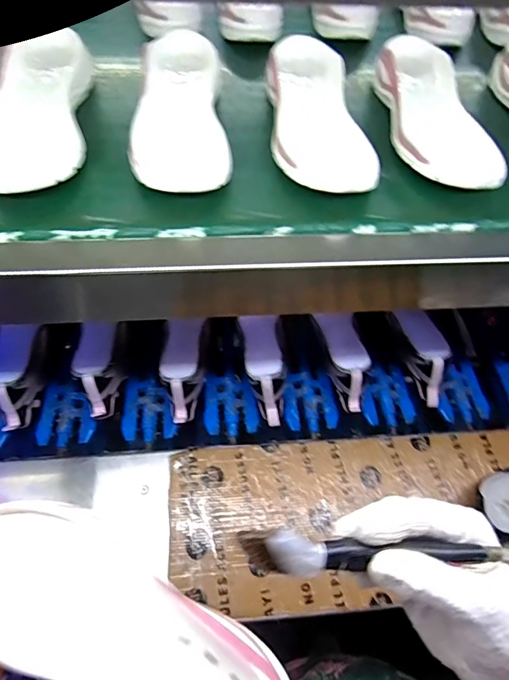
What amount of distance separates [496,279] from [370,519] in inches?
23.64

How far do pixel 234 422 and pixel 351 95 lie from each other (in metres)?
0.50

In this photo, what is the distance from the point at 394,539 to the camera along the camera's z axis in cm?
25.1

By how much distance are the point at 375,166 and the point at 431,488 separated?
0.48 meters

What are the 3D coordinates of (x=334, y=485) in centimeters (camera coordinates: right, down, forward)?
(12.1, 22.0, 64.0)

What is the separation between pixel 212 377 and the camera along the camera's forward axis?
0.77m

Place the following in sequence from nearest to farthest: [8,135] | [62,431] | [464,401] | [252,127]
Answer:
[8,135] < [252,127] < [62,431] < [464,401]

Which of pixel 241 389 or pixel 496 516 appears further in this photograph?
pixel 241 389

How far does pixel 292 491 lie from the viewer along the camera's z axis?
632 millimetres

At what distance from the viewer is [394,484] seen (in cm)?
64.7

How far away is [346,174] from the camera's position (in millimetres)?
411

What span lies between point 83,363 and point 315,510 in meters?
0.41

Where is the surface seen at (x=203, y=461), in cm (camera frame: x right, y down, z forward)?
(-7.7, 18.4, 64.1)

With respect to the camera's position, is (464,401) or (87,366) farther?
(464,401)

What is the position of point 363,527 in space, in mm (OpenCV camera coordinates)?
(66, 113, 255)

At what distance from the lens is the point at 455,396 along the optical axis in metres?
0.76

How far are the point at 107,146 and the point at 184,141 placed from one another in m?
0.09

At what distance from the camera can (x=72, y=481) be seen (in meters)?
0.65

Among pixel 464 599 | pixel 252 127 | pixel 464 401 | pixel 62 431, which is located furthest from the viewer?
pixel 464 401

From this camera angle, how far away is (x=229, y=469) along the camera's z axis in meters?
0.64

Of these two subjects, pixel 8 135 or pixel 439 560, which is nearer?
pixel 439 560

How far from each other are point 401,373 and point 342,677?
0.47 m

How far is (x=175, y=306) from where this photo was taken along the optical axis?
2.391 ft
